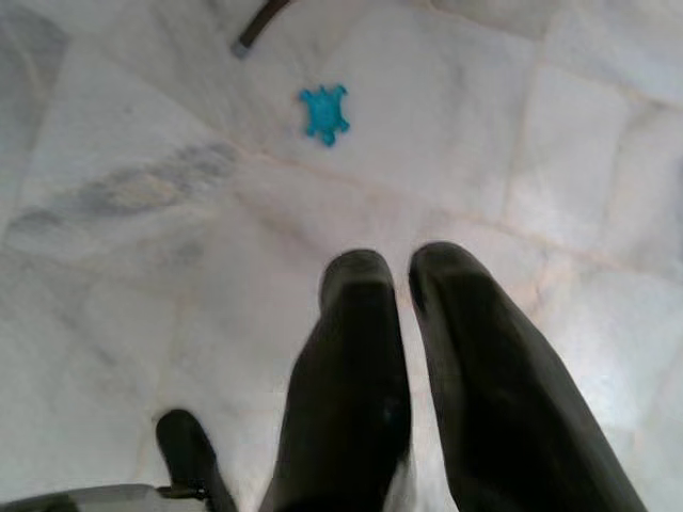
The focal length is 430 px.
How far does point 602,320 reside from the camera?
2.102 ft

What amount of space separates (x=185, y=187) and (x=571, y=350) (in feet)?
2.080

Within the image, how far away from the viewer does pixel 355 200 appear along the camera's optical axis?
65.2 centimetres

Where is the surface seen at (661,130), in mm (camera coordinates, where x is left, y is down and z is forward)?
(-477, -180, 643)

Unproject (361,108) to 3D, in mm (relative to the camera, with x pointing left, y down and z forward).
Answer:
(-29, -217, 656)

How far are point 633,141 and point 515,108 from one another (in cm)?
18.1

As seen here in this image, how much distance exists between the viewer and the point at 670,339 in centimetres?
63.7

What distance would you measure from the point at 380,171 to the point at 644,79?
0.419m

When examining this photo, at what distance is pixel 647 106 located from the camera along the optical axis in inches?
25.41

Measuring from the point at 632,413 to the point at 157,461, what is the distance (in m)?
0.716

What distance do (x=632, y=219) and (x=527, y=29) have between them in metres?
0.328

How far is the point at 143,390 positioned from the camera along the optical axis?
2.150ft

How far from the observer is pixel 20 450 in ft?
2.178

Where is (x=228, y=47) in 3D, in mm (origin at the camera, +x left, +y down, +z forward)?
(175, -316, 667)

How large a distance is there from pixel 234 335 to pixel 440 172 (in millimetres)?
397

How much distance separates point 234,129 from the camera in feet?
2.171

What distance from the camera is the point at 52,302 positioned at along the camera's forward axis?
26.32 inches

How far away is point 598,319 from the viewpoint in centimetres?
64.1
